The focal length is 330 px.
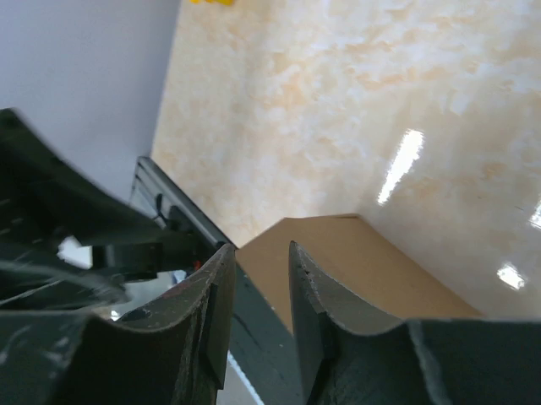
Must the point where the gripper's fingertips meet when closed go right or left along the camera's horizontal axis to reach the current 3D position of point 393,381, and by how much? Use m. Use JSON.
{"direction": "right", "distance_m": 0.018}

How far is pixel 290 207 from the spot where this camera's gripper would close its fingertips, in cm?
23.2

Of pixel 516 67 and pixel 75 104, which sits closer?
pixel 516 67

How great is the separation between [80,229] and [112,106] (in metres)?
0.512

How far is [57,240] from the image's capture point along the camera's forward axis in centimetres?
22.9

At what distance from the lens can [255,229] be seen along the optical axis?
428mm

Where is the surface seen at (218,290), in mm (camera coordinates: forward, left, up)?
(94, 15, -24)

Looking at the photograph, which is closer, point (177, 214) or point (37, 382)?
point (37, 382)

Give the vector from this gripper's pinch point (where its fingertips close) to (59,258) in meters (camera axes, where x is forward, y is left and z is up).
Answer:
(0.023, 0.107, -0.008)

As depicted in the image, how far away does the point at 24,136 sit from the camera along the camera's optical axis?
0.203m

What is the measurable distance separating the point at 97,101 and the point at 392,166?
0.585 metres

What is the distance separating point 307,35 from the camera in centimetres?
36.2

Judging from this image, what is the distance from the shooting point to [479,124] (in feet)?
0.770

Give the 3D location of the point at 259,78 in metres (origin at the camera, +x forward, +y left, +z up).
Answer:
(0.424, 0.015, 0.163)

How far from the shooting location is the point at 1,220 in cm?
19.6

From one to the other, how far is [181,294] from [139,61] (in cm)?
67.3

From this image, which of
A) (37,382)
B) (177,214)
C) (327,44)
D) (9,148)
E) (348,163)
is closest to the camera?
(37,382)

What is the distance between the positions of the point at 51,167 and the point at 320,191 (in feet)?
0.775

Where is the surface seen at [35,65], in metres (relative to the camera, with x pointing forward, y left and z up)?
(0.554, 0.399, 0.237)

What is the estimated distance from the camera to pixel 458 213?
0.245 metres

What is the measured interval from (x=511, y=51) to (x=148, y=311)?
0.272 meters

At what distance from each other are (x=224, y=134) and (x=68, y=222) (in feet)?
0.962

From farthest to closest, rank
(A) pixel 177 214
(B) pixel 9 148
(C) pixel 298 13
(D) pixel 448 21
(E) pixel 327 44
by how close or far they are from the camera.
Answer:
(A) pixel 177 214
(C) pixel 298 13
(E) pixel 327 44
(D) pixel 448 21
(B) pixel 9 148

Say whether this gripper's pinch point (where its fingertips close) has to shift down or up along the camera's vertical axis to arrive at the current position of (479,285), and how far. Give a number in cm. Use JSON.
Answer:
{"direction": "down", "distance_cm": 3.7}

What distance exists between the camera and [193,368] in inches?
2.29

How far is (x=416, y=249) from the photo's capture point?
0.882 feet

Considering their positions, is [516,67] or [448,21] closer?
[516,67]
